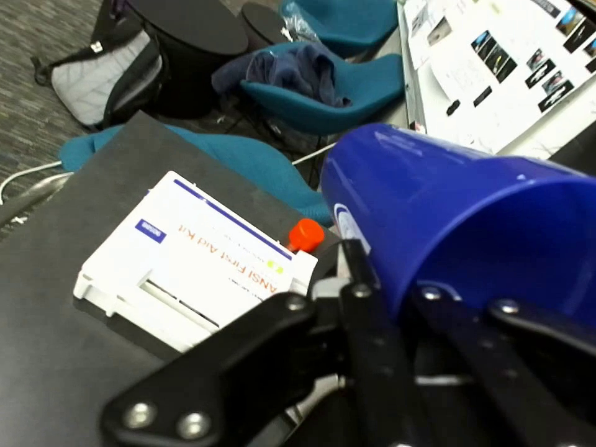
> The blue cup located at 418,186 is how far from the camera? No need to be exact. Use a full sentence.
The blue cup located at 418,186 is at a depth of 152 mm.
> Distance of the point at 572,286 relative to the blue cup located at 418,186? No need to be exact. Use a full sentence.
Between the blue cup located at 418,186 and the point at 572,286, the distance is 85 mm.
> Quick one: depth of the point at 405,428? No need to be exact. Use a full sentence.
The z-distance from the camera to the point at 405,428 is 72 mm.
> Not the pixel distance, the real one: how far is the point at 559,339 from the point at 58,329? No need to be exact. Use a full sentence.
Measured point to point, the point at 559,339 and the point at 58,329 are 500 mm apart.
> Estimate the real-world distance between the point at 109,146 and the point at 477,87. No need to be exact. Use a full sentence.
Between the point at 109,146 and the point at 477,87, the distance is 886 mm.
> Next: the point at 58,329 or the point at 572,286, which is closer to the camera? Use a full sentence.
Between the point at 58,329 and the point at 572,286, the one that comes first in depth is the point at 572,286.
